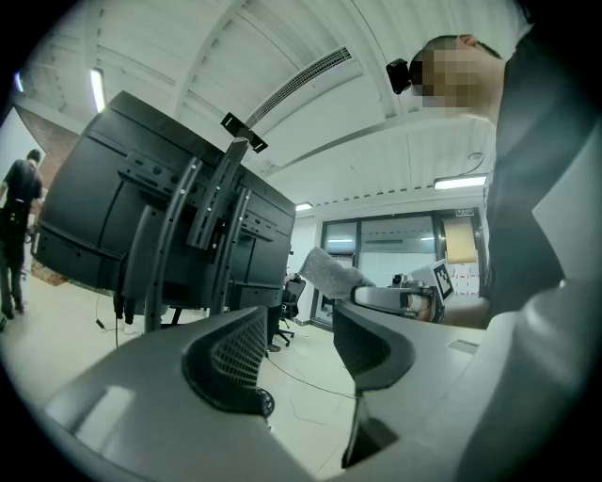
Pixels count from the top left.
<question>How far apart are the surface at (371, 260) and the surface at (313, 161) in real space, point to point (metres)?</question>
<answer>Around 2.338 metres.</answer>
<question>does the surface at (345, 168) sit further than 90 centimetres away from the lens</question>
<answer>Yes.</answer>
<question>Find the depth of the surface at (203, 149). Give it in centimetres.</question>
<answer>50.8 centimetres, roughly.</answer>
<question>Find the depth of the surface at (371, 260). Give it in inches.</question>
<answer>Around 115.6 inches.</answer>
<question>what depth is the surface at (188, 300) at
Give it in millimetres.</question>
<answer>It's 421 millimetres away.</answer>
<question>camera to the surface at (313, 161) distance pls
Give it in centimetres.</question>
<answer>I'd say 200.7 centimetres.</answer>
